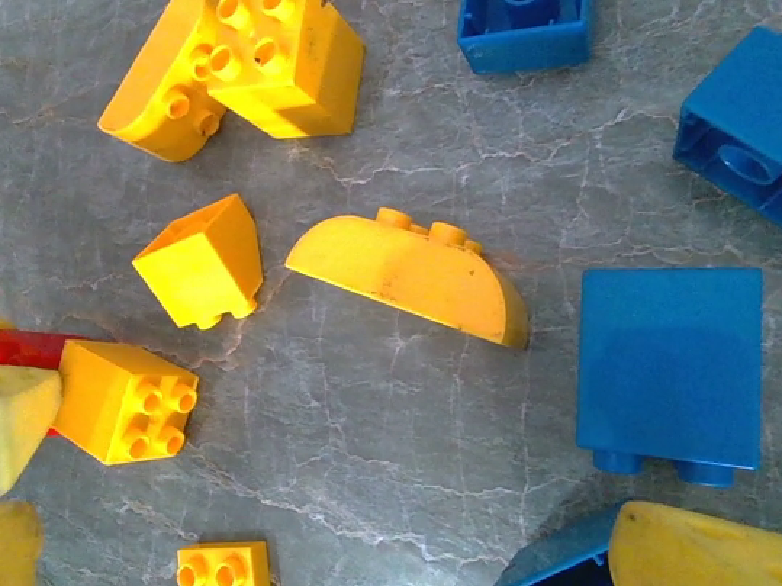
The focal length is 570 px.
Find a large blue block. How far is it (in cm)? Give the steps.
Pixel: (669, 386)
Endpoints: (669, 269), (669, 459)
Span in the image = 459 − 269 = 190 px
Actual span ≈ 3.8 cm
Distance = focal length × actual span / span in the image = 570 × 3.8 / 190 = 11.4 cm
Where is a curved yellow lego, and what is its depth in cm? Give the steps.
Pixel: (433, 274)
Endpoints: (404, 309), (434, 224)
Span in the image = √((434 − 404)² + (309 − 224)²) = 90 px
Actual span ≈ 2.3 cm
Distance = focal length × actual span / span in the image = 570 × 2.3 / 90 = 14.6 cm
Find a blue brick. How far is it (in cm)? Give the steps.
Pixel: (520, 21)
Endpoints: (459, 23), (591, 23)
Span in the image = 591 − 459 = 132 px
Actual span ≈ 3.3 cm
Distance = focal length × actual span / span in the image = 570 × 3.3 / 132 = 14.2 cm
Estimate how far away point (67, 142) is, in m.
0.264
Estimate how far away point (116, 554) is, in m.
0.222
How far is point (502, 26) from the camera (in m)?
0.157
